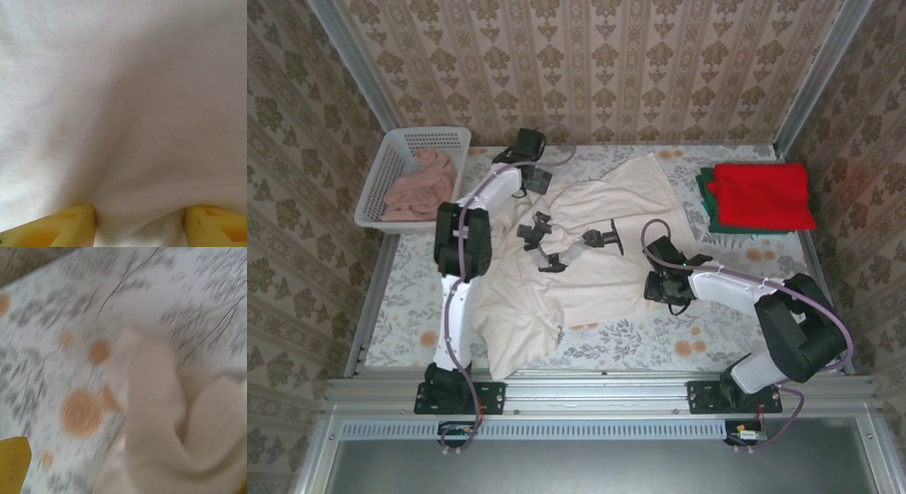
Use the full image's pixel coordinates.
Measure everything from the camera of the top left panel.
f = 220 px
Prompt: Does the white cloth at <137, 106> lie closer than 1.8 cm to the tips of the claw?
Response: Nope

